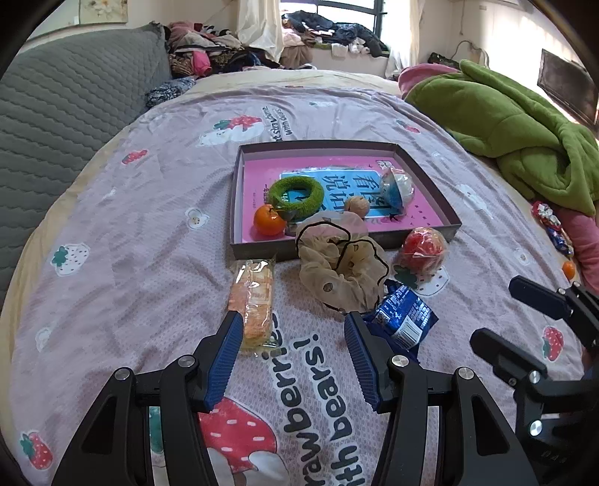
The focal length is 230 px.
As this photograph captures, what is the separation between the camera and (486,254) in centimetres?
25.4

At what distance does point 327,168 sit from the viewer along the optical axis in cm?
36.3

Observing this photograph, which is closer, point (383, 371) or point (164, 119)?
point (383, 371)

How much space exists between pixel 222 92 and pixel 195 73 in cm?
91.8

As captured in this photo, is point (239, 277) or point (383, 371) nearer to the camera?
point (383, 371)

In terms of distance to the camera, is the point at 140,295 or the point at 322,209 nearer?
the point at 140,295

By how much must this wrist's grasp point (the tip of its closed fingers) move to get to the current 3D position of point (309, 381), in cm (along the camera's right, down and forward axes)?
(1.1, 7.0, 4.3)

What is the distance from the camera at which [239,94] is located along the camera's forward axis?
25.59 inches

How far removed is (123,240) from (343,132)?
0.478 m

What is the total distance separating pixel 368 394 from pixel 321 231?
5.87 inches

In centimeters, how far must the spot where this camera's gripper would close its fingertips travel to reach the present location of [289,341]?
8.1

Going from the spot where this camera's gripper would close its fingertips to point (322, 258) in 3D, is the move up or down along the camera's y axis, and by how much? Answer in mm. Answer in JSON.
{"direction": "up", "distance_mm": 33}

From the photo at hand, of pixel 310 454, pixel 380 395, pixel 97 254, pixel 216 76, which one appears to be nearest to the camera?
pixel 380 395

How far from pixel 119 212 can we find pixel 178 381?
35.6 cm

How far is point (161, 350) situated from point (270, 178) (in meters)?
0.282

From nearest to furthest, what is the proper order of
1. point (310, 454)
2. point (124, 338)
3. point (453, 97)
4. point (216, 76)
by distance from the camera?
point (310, 454) < point (124, 338) < point (453, 97) < point (216, 76)

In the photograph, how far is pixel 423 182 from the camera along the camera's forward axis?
330 millimetres

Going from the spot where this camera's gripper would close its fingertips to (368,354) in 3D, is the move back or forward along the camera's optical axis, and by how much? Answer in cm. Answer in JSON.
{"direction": "back", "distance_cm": 4.8}

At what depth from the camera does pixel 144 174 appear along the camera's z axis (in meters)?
0.356

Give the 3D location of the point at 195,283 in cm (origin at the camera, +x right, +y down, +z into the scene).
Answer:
(-10.5, 2.9, 22.5)

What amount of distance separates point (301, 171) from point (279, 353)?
0.276 m

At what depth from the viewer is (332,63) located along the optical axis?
1937 mm

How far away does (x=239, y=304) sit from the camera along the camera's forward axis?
19.7cm

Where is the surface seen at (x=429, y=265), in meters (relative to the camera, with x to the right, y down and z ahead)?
(0.137, 0.009, 0.209)

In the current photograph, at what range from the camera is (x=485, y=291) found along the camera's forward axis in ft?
0.715

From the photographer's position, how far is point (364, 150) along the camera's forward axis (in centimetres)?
38.9

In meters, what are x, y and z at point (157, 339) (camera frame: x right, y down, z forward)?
(-0.131, 0.079, 0.181)
